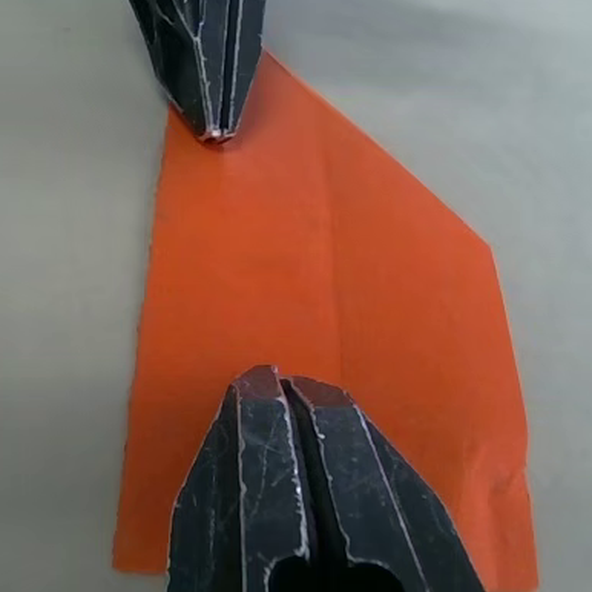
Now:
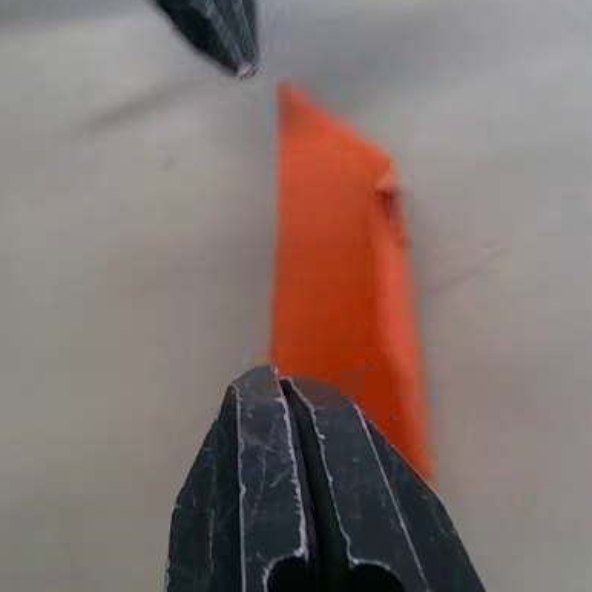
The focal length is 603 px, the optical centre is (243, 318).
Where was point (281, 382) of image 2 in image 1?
on the gripper
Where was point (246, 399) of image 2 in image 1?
on the gripper
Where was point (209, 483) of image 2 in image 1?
on the gripper
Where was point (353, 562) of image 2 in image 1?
on the gripper
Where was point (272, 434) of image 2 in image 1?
on the gripper
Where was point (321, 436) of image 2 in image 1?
on the gripper
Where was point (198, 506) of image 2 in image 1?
on the gripper
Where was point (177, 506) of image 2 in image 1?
on the gripper
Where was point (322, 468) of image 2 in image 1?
on the gripper
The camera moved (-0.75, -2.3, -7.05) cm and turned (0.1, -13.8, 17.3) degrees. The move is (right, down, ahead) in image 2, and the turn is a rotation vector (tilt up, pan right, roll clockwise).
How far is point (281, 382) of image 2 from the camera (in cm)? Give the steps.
Same point in image 1: it moves with the camera, so can't triangulate
Depth by eye: about 8.7 cm
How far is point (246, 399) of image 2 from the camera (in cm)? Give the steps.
Same point in image 1: it moves with the camera, so can't triangulate
Depth by eye: about 7.8 cm
